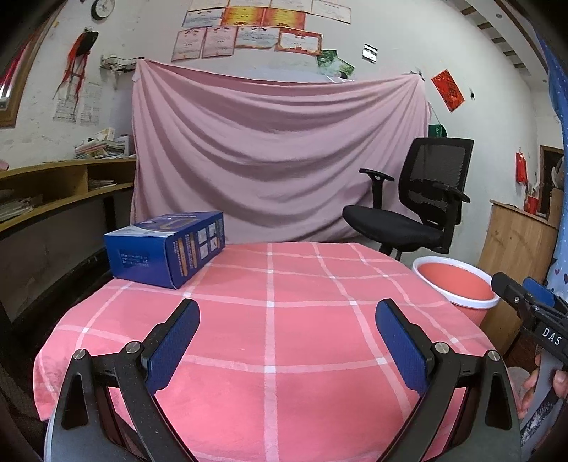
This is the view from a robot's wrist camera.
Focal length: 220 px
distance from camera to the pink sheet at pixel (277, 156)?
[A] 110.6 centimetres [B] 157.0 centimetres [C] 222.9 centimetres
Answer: A
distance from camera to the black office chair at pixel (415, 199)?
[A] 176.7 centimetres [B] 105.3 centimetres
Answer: B
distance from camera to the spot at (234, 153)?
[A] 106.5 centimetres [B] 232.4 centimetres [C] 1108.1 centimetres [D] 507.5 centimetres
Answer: A
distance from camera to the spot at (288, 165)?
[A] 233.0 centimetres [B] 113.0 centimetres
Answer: B
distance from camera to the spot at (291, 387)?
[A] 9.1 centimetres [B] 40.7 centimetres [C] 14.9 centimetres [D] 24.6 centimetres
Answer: C
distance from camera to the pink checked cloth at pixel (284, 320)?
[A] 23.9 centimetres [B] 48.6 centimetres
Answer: A
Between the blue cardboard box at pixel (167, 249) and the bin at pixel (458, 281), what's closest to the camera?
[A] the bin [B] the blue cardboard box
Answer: B
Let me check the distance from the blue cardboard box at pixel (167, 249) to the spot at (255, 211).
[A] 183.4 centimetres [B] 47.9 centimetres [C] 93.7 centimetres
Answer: C
